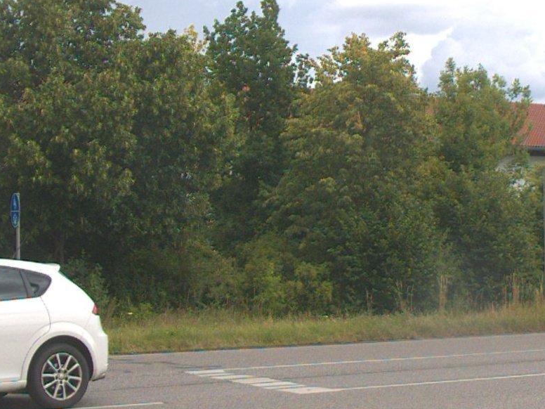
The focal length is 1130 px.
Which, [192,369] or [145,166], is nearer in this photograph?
[192,369]

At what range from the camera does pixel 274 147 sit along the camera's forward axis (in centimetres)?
3568

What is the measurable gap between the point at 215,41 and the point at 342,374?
84.7 ft

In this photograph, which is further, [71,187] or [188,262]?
[188,262]

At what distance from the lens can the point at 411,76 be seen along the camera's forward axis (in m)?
36.5

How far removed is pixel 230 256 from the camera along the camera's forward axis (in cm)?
3573

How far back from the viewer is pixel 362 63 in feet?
104

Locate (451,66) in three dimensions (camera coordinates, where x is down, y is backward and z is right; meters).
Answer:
(-4.76, -40.90, 6.47)

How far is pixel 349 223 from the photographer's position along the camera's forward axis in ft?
98.0

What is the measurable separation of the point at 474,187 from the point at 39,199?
1229 cm

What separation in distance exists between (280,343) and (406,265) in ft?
33.3

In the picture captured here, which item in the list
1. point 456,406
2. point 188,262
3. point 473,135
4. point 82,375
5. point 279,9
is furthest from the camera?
point 279,9

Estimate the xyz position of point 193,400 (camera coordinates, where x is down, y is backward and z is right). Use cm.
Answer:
(190, -1160, -80)

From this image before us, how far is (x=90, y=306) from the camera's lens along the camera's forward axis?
11.4 metres

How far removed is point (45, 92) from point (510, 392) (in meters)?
16.7

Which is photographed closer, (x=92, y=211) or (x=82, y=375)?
(x=82, y=375)

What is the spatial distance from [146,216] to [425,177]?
10.8 meters

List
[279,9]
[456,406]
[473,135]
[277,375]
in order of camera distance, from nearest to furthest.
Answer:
[456,406] < [277,375] < [473,135] < [279,9]

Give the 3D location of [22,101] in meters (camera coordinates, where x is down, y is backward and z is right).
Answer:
(-2.48, -29.30, -6.34)

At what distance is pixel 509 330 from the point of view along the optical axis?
22169mm

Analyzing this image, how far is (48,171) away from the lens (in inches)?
1017

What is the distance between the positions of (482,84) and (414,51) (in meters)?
8.25

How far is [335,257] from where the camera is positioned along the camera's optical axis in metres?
31.3
